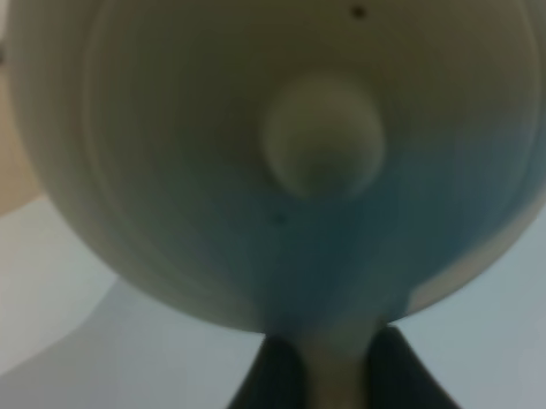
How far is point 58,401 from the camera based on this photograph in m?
0.582

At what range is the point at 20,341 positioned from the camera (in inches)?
21.16

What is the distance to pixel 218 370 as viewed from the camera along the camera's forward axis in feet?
2.012

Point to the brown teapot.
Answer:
(309, 113)

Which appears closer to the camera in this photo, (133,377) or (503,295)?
(503,295)

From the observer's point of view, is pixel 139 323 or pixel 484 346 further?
pixel 139 323

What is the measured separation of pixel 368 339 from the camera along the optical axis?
10.9 centimetres

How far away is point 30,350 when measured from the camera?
1.893 feet

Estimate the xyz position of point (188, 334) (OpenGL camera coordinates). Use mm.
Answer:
(-74, -114, -622)

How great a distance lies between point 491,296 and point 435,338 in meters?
0.058

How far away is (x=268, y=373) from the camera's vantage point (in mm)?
100

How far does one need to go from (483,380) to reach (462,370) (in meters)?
0.015

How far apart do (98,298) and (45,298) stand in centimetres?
10.8

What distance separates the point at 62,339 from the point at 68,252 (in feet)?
0.614

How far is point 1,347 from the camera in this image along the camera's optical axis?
52.1cm

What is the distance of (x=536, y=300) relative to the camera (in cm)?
41.8

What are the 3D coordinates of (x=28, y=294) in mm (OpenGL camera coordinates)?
(-157, -57, -462)
